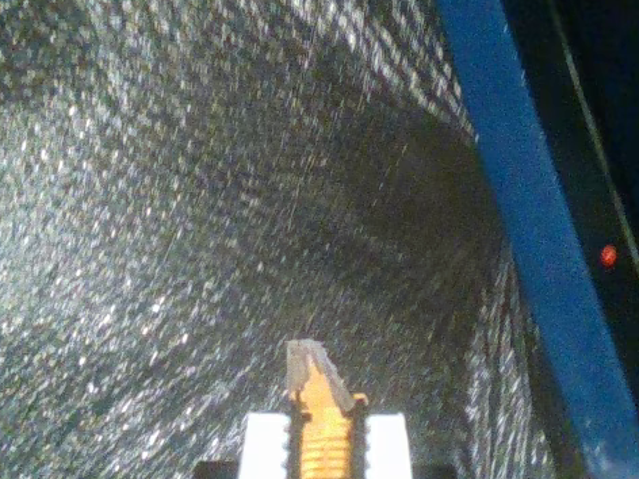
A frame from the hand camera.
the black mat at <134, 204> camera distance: 394 millimeters.
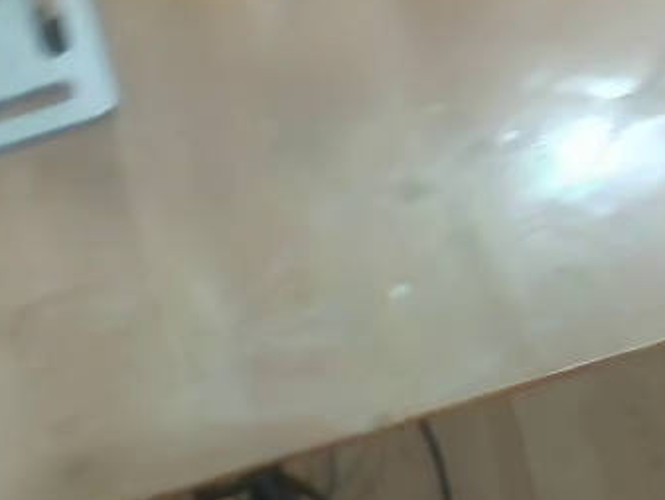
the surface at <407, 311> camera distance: 359 millimeters.
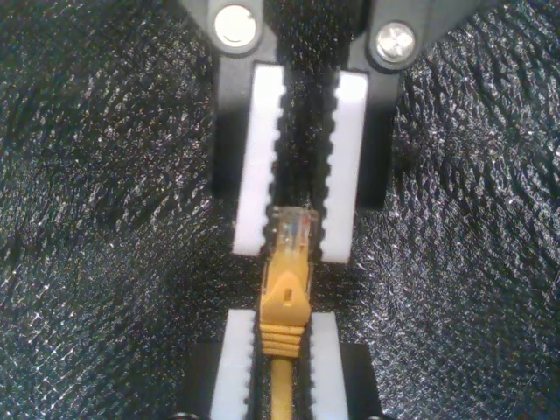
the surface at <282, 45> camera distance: 389 millimeters.
